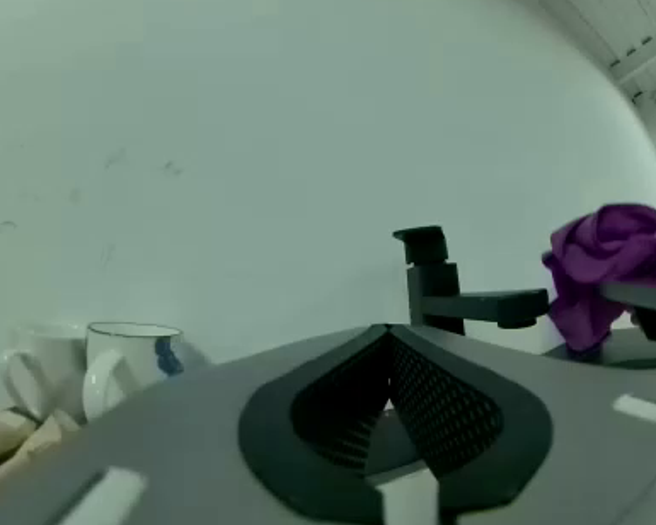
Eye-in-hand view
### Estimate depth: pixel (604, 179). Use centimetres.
52.3cm.

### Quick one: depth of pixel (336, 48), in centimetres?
32.8cm.

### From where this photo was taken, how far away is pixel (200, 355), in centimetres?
24.8cm.

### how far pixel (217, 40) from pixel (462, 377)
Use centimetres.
45.5cm.

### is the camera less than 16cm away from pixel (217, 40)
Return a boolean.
False

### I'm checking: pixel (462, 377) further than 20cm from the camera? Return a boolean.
False

